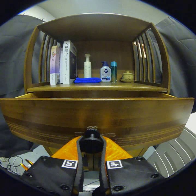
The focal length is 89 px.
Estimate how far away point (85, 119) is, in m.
0.145
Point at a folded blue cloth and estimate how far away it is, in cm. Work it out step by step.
Position in the image: (87, 79)
Edge pixels: (74, 80), (101, 80)
Size in the image = 101 - 74 = 27 px
Physical size ≈ 13.2 cm
Depth = focal length * physical size / size in the image = 89 * 13.2 / 27 = 43.5 cm
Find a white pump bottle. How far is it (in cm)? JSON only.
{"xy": [87, 67], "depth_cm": 46.0}
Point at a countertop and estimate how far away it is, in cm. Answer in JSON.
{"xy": [143, 86], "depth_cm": 27.1}
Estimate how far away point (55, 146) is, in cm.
15.9
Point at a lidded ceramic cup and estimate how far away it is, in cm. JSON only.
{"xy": [127, 76], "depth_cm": 47.0}
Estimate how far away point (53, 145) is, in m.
0.160
